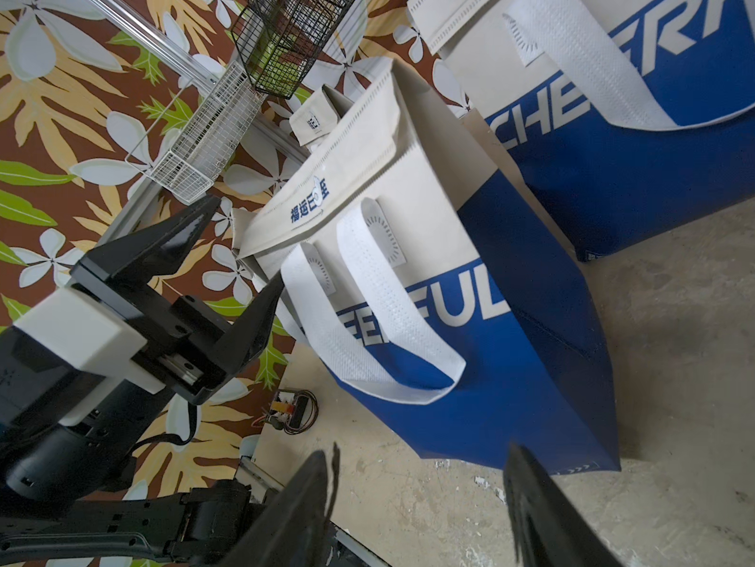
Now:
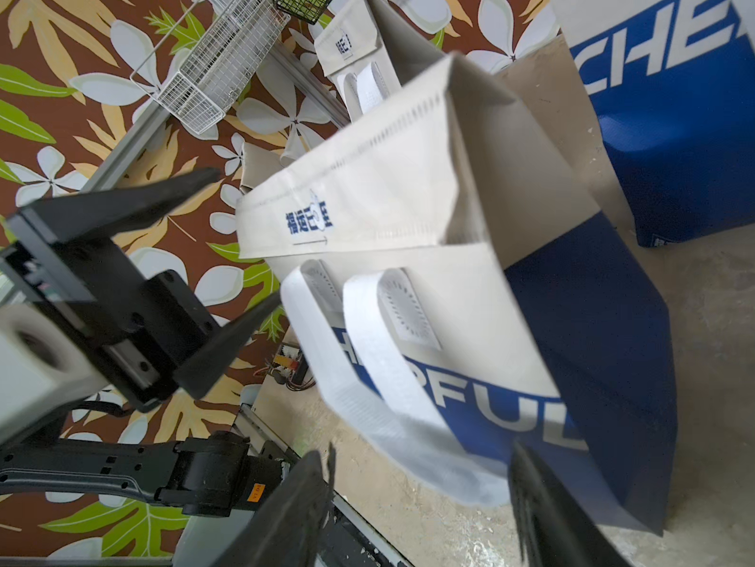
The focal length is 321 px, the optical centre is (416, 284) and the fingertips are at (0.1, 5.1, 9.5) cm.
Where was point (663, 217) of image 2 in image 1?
[588, 234]
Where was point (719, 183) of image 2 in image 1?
[619, 206]
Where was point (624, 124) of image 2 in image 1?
[537, 169]
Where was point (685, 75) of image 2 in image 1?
[568, 133]
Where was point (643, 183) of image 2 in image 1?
[563, 210]
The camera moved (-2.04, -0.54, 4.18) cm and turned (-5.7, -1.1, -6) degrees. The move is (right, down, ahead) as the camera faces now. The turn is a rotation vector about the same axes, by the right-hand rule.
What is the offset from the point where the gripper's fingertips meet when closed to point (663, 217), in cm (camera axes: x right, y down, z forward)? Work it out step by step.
In image 1: (588, 234)
Lens distortion: small
Corrected for the turn = (588, 234) rotated by (5.7, 1.1, 6) degrees = (605, 219)
Disparity in x = 605 - 663 = -58 px
Pixels from centre = 605 - 416 = 189 px
Depth = (focal length × move right - pixels from centre × move ahead) / disparity = (321 × (-2.04) - 189 × 4.18) / (-58) = (-654.84 - 790.02) / (-58) = -1444.86 / (-58) = 24.9 cm
Right of the camera ≈ 19.2 cm
Down from the camera ≈ -4.8 cm
Offset = (right, down, depth) - fingertips = (19.2, -4.8, 24.9) - (0.1, 5.1, 9.5) = (19.1, -9.9, 15.4) cm
If I closed now, would that point be between the fingertips? no
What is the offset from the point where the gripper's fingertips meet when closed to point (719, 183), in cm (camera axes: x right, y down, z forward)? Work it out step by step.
In image 1: (619, 206)
Lens distortion: small
Corrected for the turn = (619, 206) rotated by (5.7, 1.1, 6) degrees = (642, 193)
Disparity in x = 642 - 719 = -77 px
Pixels from centre = 642 - 416 = 226 px
Depth = (focal length × move right - pixels from centre × move ahead) / disparity = (321 × (-2.04) - 226 × 4.18) / (-77) = (-654.84 - 944.68) / (-77) = -1599.52 / (-77) = 20.8 cm
Right of the camera ≈ 19.7 cm
Down from the camera ≈ -6.1 cm
Offset = (right, down, depth) - fingertips = (19.7, -6.1, 20.8) - (0.1, 5.1, 9.5) = (19.6, -11.2, 11.3) cm
If I closed now, would that point be between the fingertips? no
